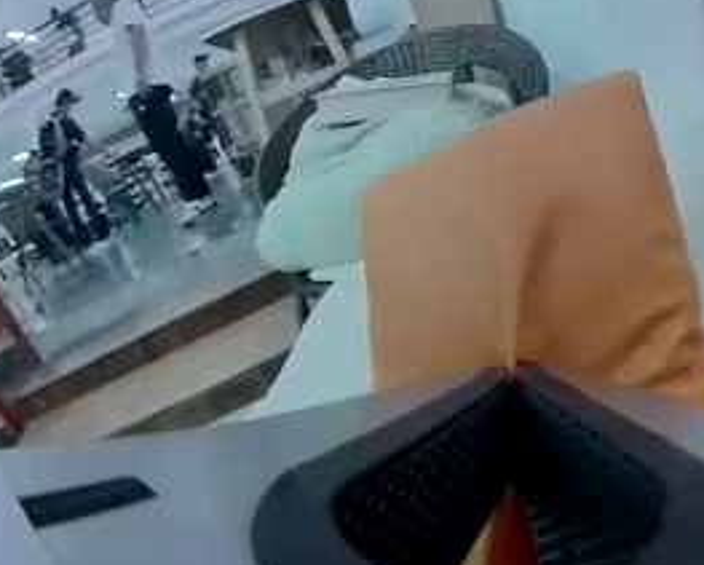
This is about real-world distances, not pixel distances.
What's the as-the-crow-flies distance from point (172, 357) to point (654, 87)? 5.0 feet
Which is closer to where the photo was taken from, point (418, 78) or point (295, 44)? point (418, 78)
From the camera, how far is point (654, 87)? 1.4 feet
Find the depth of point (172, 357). 4.7 feet
